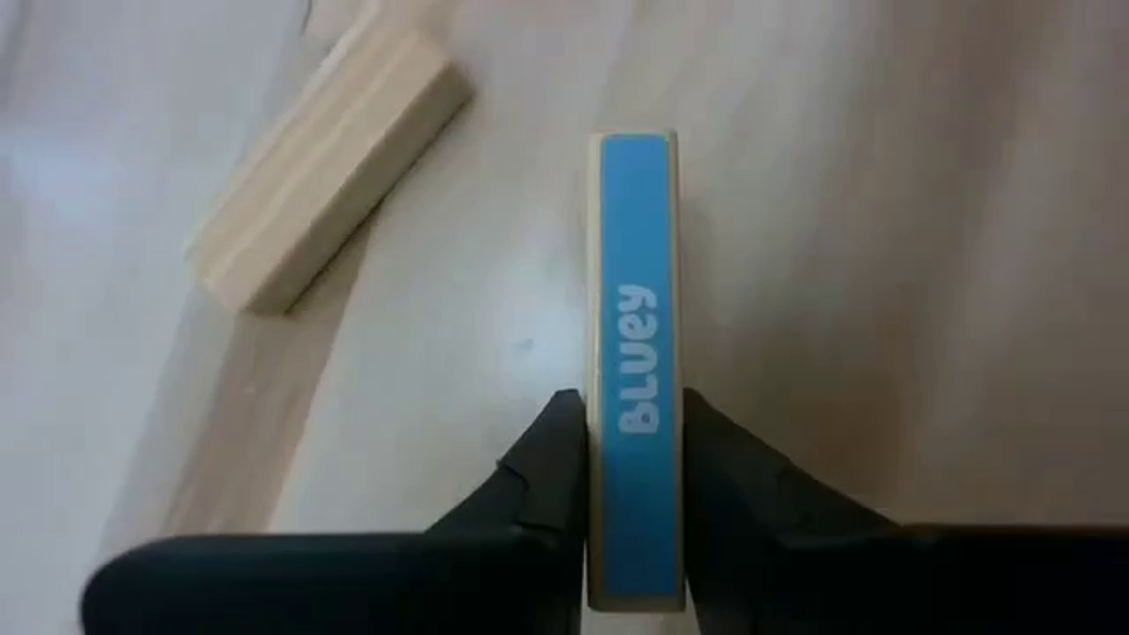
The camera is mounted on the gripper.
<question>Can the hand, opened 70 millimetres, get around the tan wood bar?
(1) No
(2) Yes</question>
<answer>(2)</answer>
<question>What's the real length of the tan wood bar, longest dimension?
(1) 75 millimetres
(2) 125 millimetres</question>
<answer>(1)</answer>
